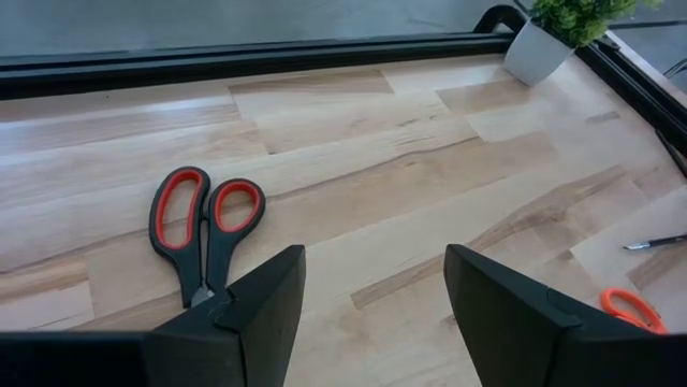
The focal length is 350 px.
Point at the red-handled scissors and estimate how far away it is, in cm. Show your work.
Position in the image: (183, 254)
Endpoints: (150, 213), (232, 250)
Size in the image = sqrt((232 - 150)**2 + (250 - 213)**2) = 90 px
Physical size ~ 6.0 cm
Distance = focal length * physical size / size in the image = 350 * 6.0 / 90 = 23.3 cm
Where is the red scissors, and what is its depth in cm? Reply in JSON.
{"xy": [649, 316], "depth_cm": 30.6}
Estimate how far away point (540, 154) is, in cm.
40.2
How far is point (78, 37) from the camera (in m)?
0.323
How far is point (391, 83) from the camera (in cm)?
39.6
